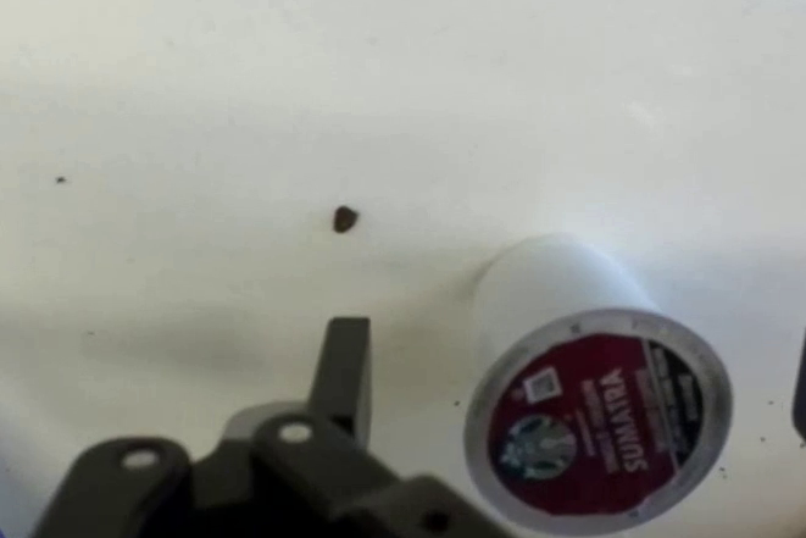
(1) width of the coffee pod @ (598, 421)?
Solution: 4.6 cm
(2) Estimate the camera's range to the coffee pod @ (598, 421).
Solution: 16.2 cm
